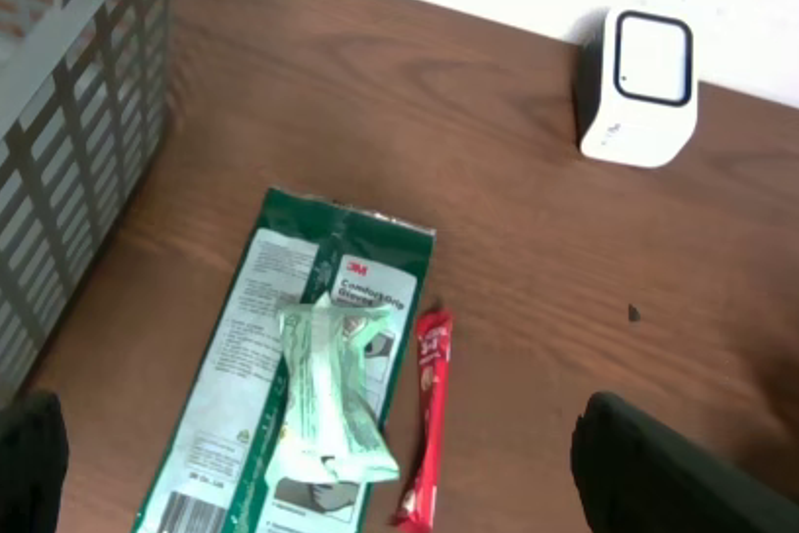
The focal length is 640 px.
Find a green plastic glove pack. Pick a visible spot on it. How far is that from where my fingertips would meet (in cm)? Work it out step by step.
Where the fingertips would meet: pixel (307, 427), depth ≈ 9.5 cm
Green plastic glove pack: pixel (335, 259), depth ≈ 49.0 cm
Forward = object depth − fingertip depth = 49.0 − 9.5 = 39.5 cm
Right of the fingertips ≈ 1.7 cm
Down from the fingertips ≈ 1.0 cm
Total distance = √(forward² + right² + down²) = √(39.5² + 1.7² + 1.0²) = 39.5 cm
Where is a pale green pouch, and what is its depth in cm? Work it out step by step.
Pixel: (331, 445)
Edges: (332, 304), (332, 483)
Size in the image = 483 − 304 = 179 px
Real size ≈ 11.2 cm
Distance = focal length × real size / size in the image = 640 × 11.2 / 179 = 40.0 cm
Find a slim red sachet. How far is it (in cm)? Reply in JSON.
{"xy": [414, 518], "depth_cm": 40.0}
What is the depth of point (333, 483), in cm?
40.7
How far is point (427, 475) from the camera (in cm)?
40.9
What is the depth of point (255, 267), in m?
0.481
